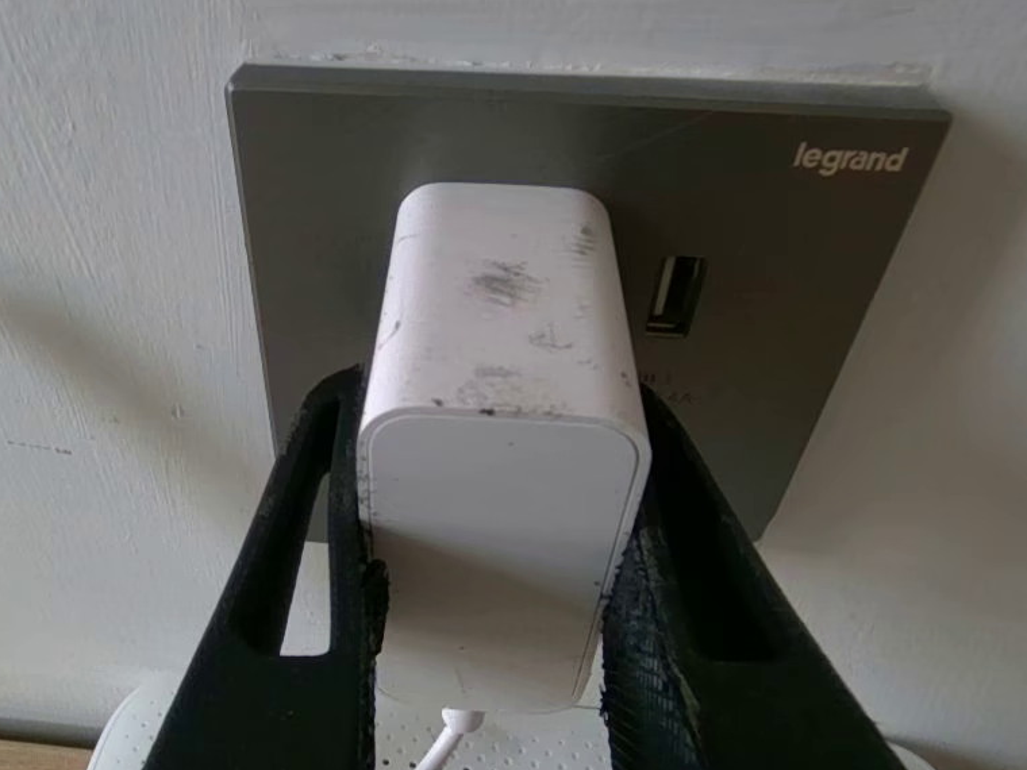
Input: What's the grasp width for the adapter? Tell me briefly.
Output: 3.1 centimeters or so.
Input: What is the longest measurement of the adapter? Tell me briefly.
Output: About 7.4 centimeters, I think.
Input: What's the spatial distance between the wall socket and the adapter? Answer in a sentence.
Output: I get 5.5 centimeters.
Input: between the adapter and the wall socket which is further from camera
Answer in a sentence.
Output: The farther one is the wall socket.
